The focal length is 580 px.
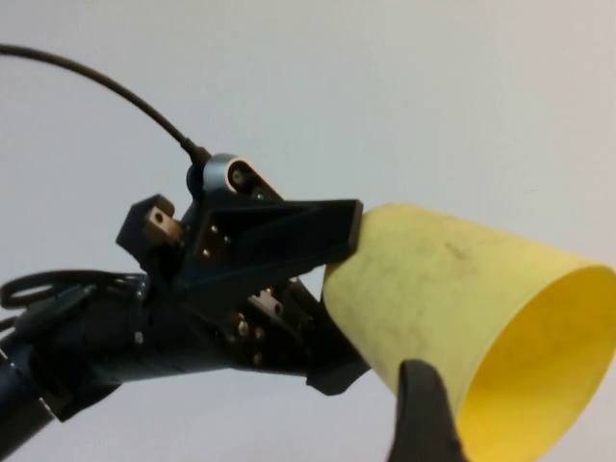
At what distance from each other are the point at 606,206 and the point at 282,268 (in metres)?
0.516

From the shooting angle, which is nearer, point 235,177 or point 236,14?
point 235,177

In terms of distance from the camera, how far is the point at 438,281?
0.179m

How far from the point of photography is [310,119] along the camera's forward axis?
1.945 ft

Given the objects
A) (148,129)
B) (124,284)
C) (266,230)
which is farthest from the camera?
(148,129)

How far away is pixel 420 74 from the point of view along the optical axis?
601 millimetres

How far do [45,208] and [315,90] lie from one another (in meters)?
0.285

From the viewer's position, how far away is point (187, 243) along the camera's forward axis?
23.9cm

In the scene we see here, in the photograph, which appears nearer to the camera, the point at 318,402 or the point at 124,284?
the point at 124,284

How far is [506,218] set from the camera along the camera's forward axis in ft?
1.989

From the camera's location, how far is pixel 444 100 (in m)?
0.603

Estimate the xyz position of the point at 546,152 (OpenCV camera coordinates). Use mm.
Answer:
(250, -95, 613)

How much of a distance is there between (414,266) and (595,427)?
1.585 ft

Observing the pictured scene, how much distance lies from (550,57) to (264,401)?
464 mm

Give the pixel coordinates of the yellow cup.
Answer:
(451, 279)

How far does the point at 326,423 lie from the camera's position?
607 millimetres

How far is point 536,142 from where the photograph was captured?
24.07 inches

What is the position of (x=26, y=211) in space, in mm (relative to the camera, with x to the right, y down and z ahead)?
(-264, -31, 556)
